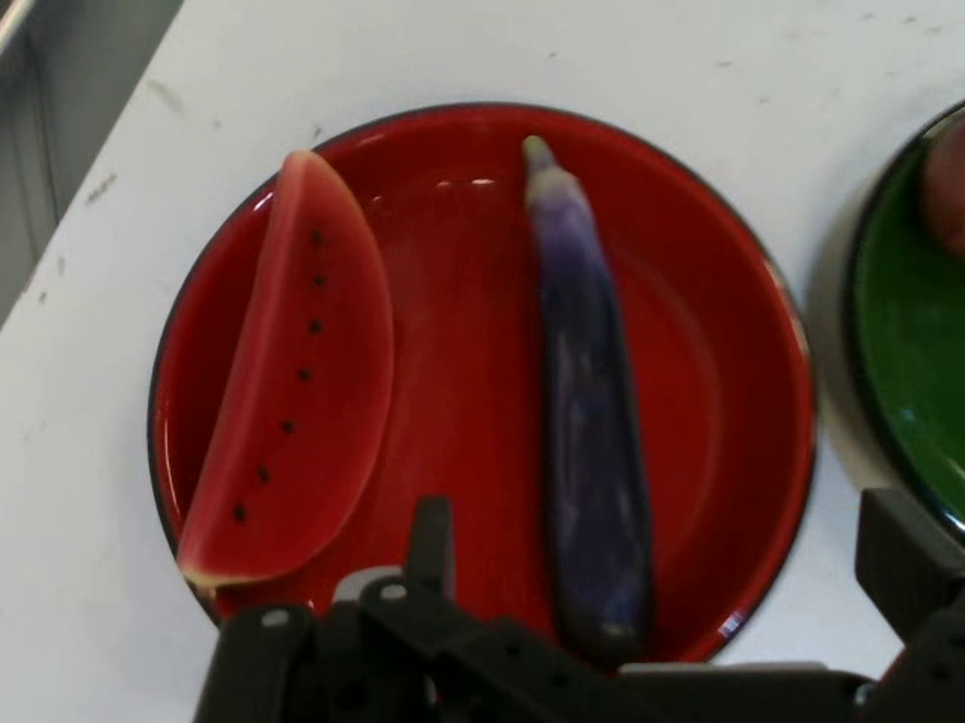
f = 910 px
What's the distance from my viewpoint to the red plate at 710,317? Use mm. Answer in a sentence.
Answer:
Relative to the camera, the red plate at 710,317 sits at a depth of 359 millimeters.
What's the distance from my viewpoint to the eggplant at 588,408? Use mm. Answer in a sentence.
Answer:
Relative to the camera, the eggplant at 588,408 sits at a depth of 326 millimeters.
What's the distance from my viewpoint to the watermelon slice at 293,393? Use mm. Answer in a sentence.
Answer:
Relative to the camera, the watermelon slice at 293,393 sits at a depth of 307 millimeters.
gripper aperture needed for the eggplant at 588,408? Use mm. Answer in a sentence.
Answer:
The estimated width of the eggplant at 588,408 is 33 millimeters.
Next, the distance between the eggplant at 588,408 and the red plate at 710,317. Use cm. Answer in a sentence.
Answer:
The eggplant at 588,408 and the red plate at 710,317 sit about 7.0 centimeters from each other.
